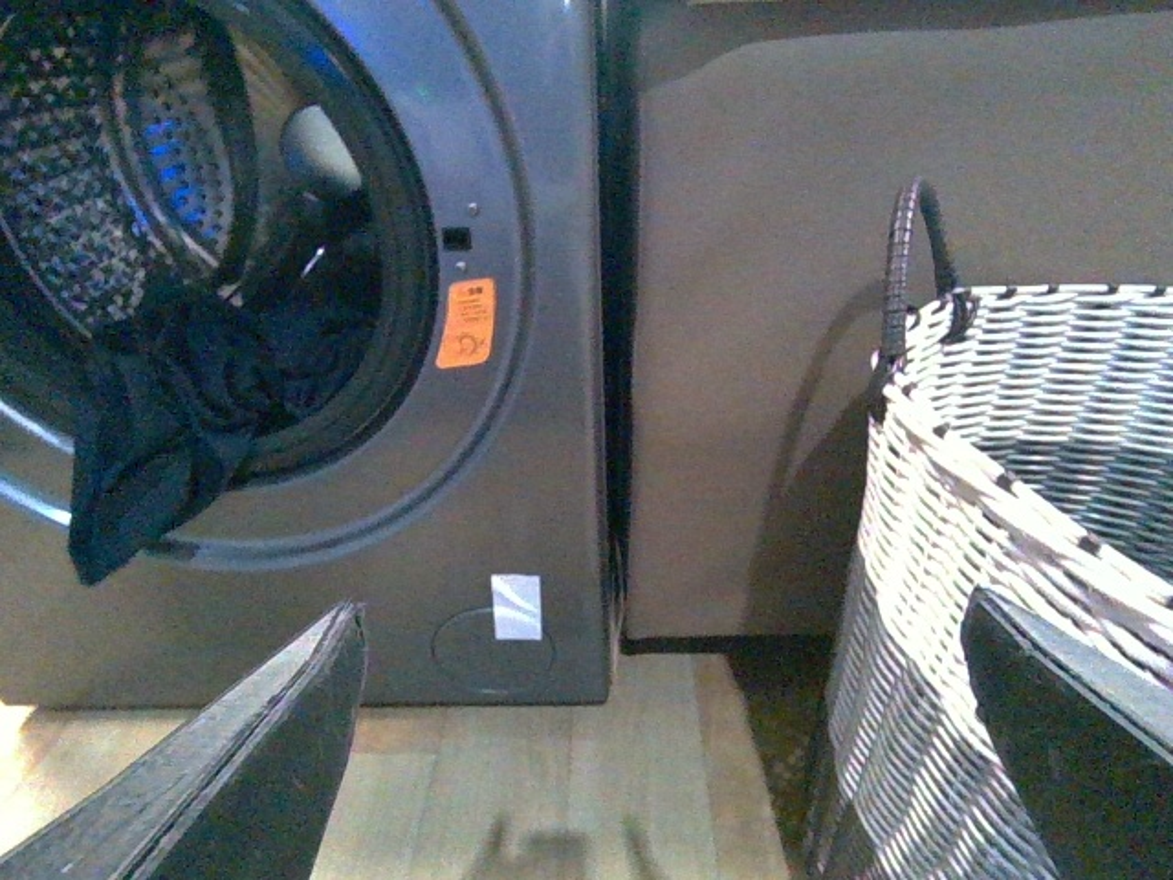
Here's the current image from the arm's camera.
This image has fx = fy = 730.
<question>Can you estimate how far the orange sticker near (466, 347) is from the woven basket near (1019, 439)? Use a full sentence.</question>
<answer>A straight line from the woven basket near (1019, 439) to the orange sticker near (466, 347) would be 0.331 m long.</answer>
